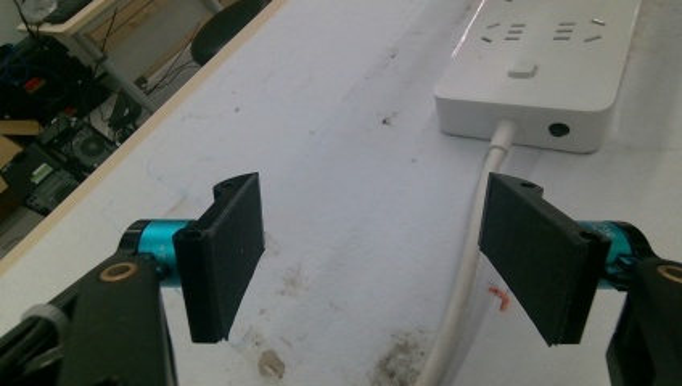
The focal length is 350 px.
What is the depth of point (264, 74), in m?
0.34
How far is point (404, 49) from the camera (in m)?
0.28
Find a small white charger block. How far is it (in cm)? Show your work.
Pixel: (533, 73)
Edges: (453, 53), (620, 78)
Size in the image = sqrt((620 - 453)**2 + (78 - 53)**2) = 169 px
Physical size ~ 8.5 cm
Distance from the camera = focal length * physical size / size in the image = 350 * 8.5 / 169 = 17.6 cm
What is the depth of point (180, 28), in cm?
176.1
